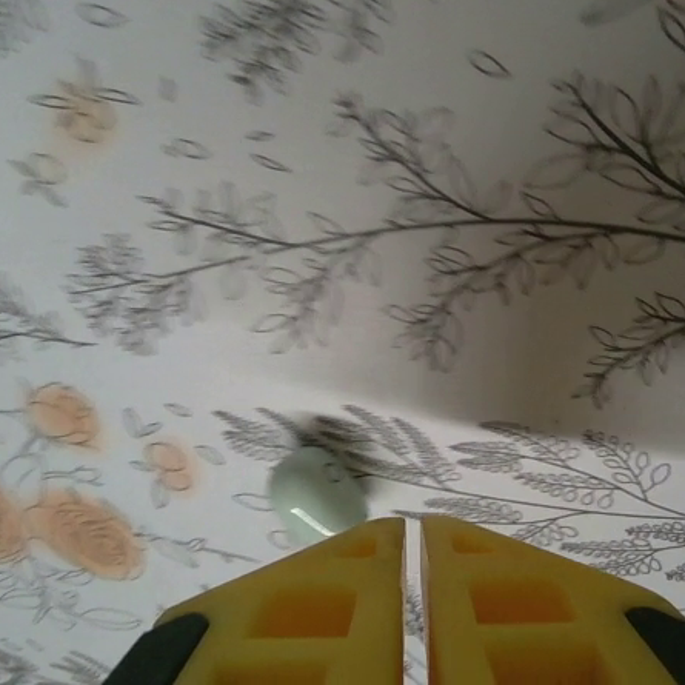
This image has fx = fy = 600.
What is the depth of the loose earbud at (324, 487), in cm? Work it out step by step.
True span ≈ 1.6 cm
Endpoints: (278, 514), (351, 472)
Span in pixels = sqrt((351 - 278)^2 + (514 - 472)^2) = 84 px
Depth = focal length * true span / span in pixels = 600 * 1.6 / 84 = 11.4 cm
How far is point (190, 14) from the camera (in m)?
0.090
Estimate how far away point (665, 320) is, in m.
0.093
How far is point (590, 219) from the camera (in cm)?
8.9
